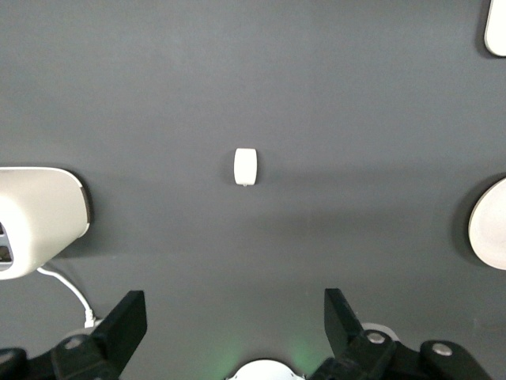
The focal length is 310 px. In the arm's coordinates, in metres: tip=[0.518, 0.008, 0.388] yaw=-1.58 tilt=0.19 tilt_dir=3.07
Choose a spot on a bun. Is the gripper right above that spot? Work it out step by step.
Bun: at (245, 166)
Where the gripper would land: (251, 171)
Gap right in the image ≈ -0.010 m
Gap up in the image ≈ 0.009 m
Image right, in the arm's axes = (cos(yaw), sin(yaw)) = (cos(-1.58), sin(-1.58)) = (-0.009, -1.000)
Image up, in the arm's axes = (-sin(yaw), cos(yaw)) = (1.000, -0.009)
Move = gap right × image right + gap up × image up = -0.010 × (-0.009, -1.000) + 0.009 × (1.000, -0.009) = (0.009, 0.010) m
Goal = tip + move = (0.518, 0.008) + (0.009, 0.010) = (0.527, 0.018) m
Distance to move = √(0.009² + 0.010²) = 0.013 m
Lined up (within 0.02 m)? 0.013 < 0.02, so yes
